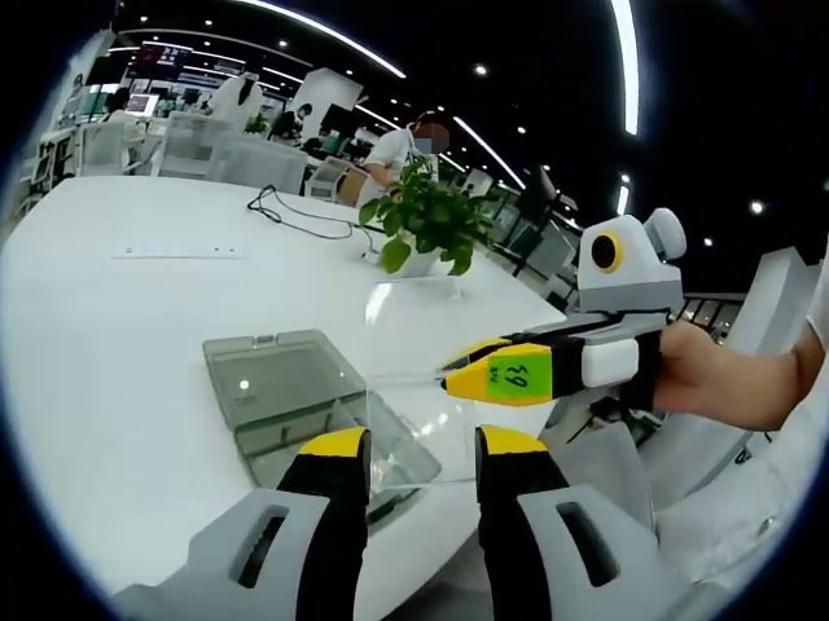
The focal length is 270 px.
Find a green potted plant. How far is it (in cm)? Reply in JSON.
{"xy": [433, 223], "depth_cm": 63.0}
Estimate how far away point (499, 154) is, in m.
4.64
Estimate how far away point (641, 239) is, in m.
0.12
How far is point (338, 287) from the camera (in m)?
0.53
